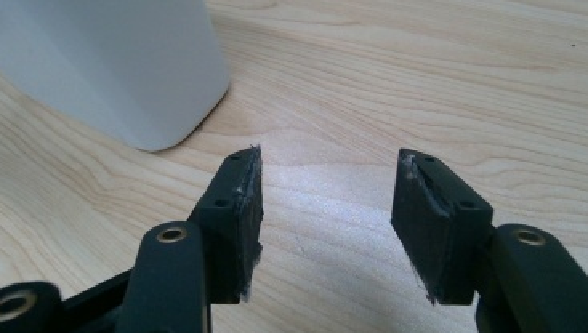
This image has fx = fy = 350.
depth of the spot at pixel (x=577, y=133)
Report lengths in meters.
0.156m
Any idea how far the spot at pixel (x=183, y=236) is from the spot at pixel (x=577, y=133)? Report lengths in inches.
7.0in
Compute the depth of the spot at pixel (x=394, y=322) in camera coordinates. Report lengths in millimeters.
124mm
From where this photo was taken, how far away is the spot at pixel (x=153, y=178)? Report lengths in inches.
6.9in
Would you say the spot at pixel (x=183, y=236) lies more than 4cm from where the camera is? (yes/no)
yes
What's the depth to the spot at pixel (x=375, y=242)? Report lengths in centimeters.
14.2cm
